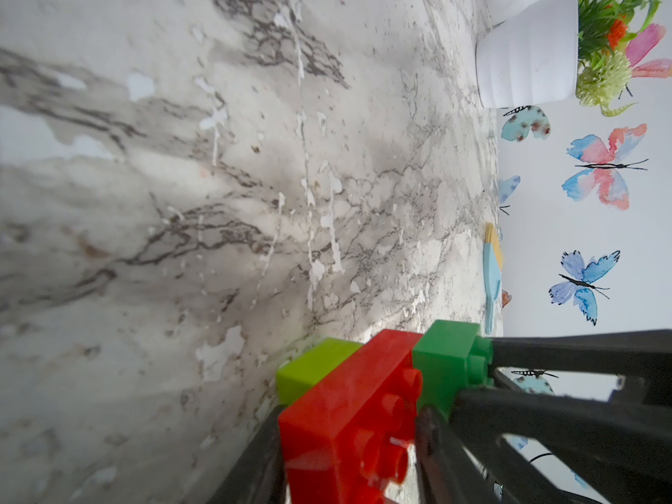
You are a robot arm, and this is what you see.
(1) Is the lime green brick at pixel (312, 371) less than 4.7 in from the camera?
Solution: Yes.
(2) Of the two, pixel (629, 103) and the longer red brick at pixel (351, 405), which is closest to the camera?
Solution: It's the longer red brick at pixel (351, 405).
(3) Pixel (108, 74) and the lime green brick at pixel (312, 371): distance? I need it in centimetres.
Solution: Approximately 8.6 cm.
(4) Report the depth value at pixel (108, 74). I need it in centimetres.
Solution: Roughly 6.4 cm from the viewpoint.
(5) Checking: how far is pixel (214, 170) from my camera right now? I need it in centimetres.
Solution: Roughly 8.1 cm.
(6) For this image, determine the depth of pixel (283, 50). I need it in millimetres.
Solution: Close to 103 mm.
